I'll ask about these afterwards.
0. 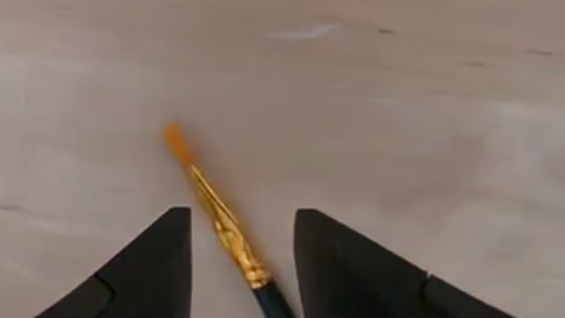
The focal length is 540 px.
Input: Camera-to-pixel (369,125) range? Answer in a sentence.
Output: That's 13.2 cm.
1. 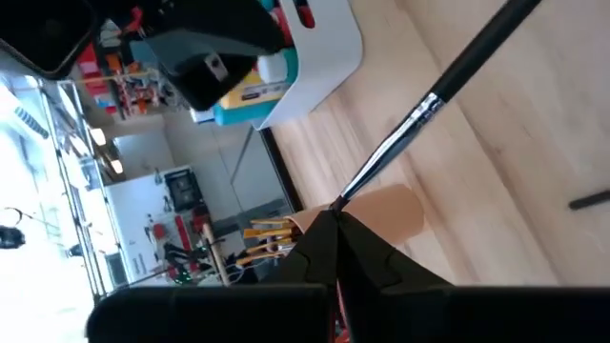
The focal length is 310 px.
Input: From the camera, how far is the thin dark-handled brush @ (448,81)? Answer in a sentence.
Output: The depth is 8.3 cm.
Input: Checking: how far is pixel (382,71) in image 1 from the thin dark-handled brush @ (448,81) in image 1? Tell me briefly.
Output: 23.9 cm or so.
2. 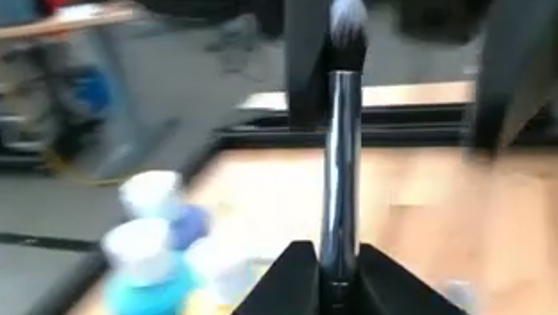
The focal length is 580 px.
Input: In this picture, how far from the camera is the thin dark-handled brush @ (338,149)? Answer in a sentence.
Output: I'd estimate 9.2 cm.
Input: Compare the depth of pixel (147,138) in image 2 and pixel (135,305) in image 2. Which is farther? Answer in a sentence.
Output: It would be pixel (147,138) in image 2.
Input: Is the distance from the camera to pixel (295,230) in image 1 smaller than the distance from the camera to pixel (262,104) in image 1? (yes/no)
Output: Yes
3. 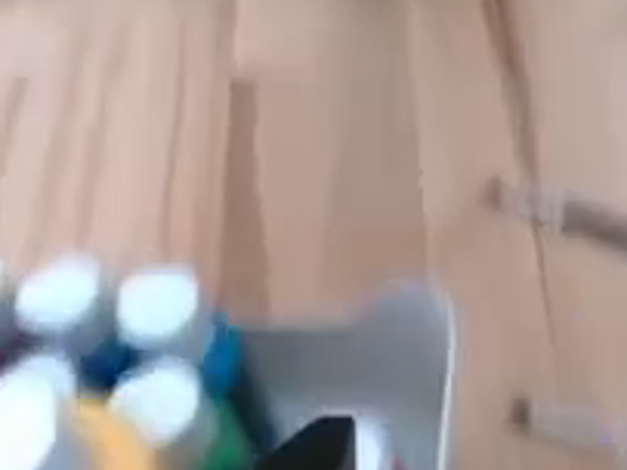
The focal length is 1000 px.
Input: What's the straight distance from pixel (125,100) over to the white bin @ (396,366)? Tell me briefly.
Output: 24.1 cm or so.
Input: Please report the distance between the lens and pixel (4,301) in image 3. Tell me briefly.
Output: 32.4 cm.
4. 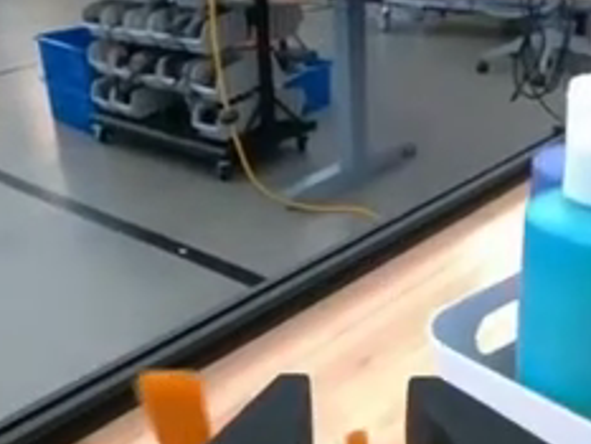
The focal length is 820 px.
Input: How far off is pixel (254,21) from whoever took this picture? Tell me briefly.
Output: Somewhere near 303.7 cm.
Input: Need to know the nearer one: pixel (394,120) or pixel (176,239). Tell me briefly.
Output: Pixel (176,239), by the look of it.
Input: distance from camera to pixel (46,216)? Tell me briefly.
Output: Approximately 290.2 cm.
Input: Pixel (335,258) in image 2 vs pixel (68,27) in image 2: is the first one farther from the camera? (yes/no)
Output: No
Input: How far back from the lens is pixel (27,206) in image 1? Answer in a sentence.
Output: It's 357.7 cm away.
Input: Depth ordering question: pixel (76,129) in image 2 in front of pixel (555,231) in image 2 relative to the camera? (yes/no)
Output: No
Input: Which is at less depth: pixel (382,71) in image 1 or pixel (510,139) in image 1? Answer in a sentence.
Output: Pretty sure it's pixel (510,139) in image 1.
